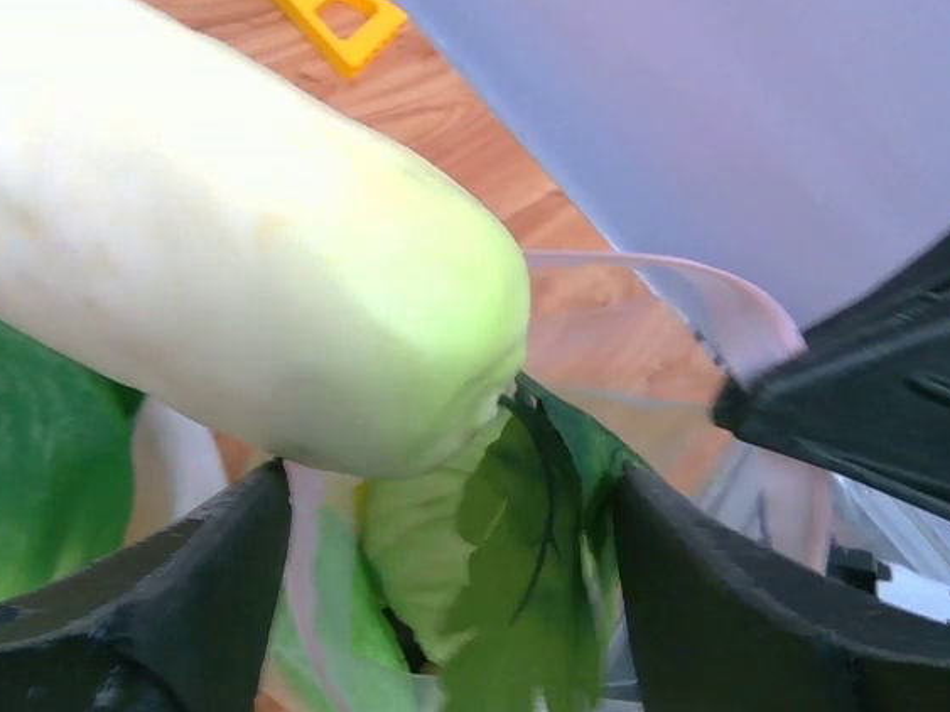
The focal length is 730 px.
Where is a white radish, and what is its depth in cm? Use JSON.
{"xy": [61, 152], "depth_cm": 11.0}
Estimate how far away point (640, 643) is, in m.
0.132
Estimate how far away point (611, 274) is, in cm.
62.3
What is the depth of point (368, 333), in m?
0.112
